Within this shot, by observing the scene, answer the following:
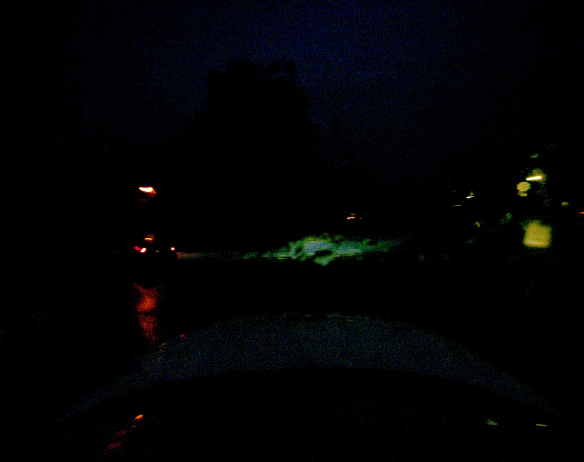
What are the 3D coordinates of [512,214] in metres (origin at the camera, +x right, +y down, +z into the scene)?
(43.08, -3.09, 44.37)

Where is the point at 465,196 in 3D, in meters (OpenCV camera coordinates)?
(24.93, -4.86, 32.83)

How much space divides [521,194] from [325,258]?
57.5 metres

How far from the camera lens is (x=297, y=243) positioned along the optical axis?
16.3 meters

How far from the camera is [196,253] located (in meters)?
18.5

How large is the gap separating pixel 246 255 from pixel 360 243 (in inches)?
268

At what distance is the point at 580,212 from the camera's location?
16.1m

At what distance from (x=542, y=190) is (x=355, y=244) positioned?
44.8m

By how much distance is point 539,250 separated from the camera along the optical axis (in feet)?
28.5

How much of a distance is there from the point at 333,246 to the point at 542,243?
9.69 meters

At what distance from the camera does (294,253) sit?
505 inches

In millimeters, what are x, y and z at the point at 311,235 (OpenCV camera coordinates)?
(1395, 310, 16415)

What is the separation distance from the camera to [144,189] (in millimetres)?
23497

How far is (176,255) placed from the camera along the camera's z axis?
439 inches

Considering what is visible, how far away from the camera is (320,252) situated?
1225 centimetres

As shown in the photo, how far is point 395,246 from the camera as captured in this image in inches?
505

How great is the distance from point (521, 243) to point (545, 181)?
4089cm
